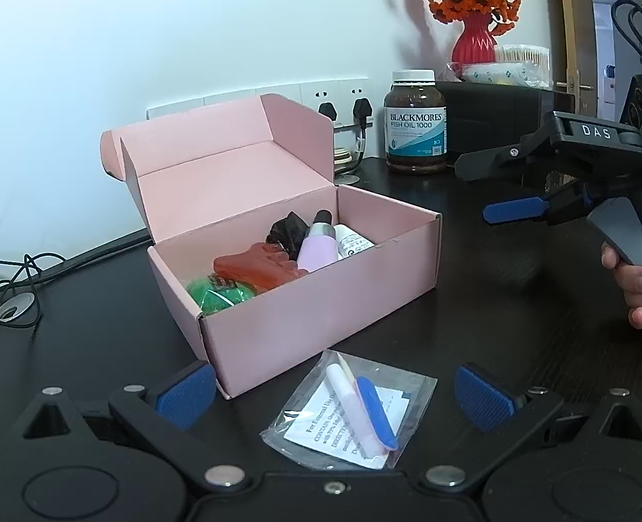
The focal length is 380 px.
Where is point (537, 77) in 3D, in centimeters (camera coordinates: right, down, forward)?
(31.9, -27.9, 44.6)

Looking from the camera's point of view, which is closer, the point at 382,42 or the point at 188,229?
the point at 188,229

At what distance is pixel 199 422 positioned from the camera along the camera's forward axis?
182 mm

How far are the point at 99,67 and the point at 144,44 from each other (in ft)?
0.232

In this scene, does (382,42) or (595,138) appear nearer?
(595,138)

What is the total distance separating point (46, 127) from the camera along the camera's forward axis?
36.9cm

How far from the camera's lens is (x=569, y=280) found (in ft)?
0.864

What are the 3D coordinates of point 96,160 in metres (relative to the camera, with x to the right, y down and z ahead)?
(-0.301, -0.136, 0.429)

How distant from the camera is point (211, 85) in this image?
50.0 centimetres

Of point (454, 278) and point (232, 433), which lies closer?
point (232, 433)

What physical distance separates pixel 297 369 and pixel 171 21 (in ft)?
1.639

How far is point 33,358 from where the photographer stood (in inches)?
9.38

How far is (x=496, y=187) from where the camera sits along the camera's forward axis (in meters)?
0.498

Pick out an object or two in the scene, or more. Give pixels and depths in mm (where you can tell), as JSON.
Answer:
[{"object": "open pink cardboard box", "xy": [314, 295], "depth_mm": 206}, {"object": "clear plastic bag", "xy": [304, 424]}, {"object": "lilac bottle", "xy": [317, 250], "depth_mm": 286}, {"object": "white tube", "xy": [355, 242]}]

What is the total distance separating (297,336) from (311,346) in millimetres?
14

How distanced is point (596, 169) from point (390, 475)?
21.7cm

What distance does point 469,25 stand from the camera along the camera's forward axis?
0.648 m

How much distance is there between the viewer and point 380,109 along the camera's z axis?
70.3 cm
